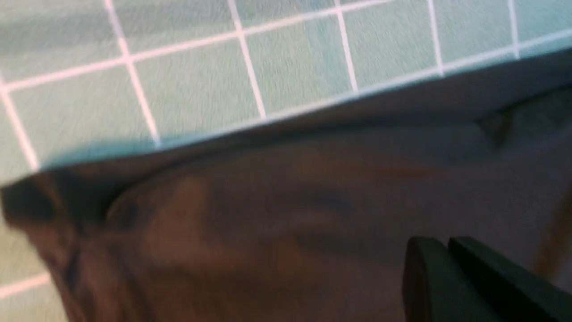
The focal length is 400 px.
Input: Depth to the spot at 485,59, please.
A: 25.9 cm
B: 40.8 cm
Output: A
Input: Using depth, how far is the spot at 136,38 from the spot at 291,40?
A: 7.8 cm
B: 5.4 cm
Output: A
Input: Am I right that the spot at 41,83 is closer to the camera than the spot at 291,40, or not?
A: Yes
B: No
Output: A
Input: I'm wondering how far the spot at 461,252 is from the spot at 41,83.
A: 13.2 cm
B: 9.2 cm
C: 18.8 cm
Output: C
